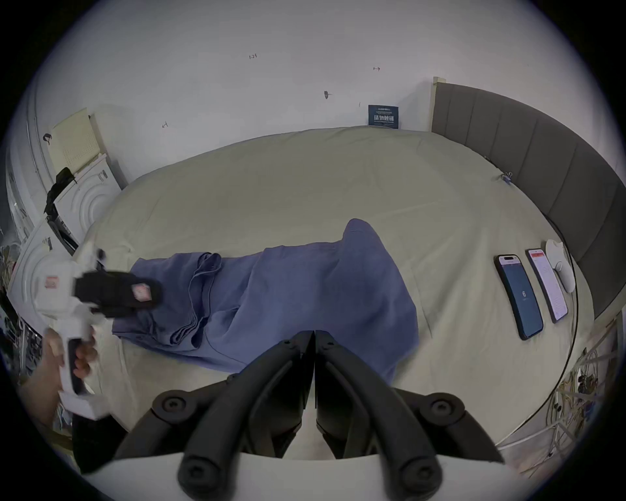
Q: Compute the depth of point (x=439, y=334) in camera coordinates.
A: 16.2 cm
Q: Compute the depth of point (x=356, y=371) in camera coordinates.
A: 6.2 cm
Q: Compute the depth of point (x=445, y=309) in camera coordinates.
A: 17.9 cm
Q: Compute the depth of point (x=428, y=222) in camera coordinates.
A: 27.5 cm
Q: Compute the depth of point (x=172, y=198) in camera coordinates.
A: 46.3 cm
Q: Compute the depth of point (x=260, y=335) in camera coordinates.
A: 16.0 cm
